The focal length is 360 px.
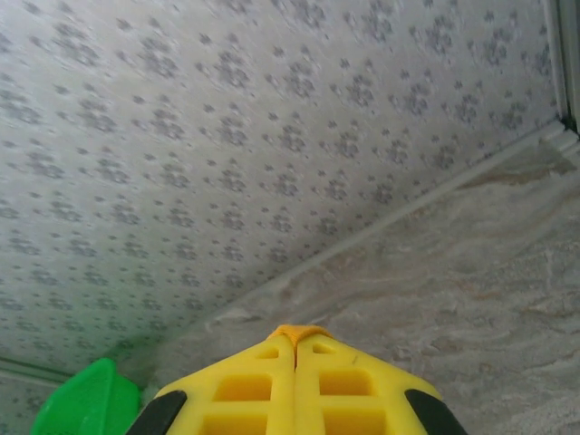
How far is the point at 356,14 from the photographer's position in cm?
41.1

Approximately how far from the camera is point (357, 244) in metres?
0.634

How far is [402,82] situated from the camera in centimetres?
47.8

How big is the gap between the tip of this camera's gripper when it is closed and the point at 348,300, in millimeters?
510

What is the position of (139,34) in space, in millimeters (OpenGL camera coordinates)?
(-170, 205, -393)

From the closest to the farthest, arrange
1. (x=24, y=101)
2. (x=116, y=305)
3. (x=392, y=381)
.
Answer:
(x=392, y=381) → (x=24, y=101) → (x=116, y=305)

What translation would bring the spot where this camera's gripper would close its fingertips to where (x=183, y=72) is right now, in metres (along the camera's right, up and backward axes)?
(-0.132, 0.212, -0.336)

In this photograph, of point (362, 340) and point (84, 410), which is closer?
point (362, 340)

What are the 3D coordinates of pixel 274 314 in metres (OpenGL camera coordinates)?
(-0.032, -0.181, -0.665)

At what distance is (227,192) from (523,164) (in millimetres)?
455

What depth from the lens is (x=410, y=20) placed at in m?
0.423

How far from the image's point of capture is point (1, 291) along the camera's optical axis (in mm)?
652

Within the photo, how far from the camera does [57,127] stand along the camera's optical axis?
45.3 cm

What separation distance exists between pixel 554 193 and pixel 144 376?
2.795 ft

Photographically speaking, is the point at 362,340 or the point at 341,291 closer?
the point at 362,340

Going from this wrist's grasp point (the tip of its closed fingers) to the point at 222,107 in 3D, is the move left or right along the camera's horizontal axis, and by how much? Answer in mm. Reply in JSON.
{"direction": "left", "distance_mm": 92}

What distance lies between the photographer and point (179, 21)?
389mm

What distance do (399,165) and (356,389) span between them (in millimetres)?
545

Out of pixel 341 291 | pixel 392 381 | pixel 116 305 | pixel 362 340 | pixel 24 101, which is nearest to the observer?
pixel 392 381

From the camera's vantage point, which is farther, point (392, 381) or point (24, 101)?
point (24, 101)

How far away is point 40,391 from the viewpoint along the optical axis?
83.7 centimetres

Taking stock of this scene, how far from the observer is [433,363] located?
457 millimetres

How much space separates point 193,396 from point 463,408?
457mm

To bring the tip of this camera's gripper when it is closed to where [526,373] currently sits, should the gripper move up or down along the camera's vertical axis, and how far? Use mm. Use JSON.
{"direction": "down", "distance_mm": 141}

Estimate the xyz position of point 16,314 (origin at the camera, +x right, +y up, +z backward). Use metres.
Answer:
(-0.553, -0.194, -0.705)

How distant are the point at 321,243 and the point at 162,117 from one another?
14.41 inches

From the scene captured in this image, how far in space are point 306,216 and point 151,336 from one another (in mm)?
501
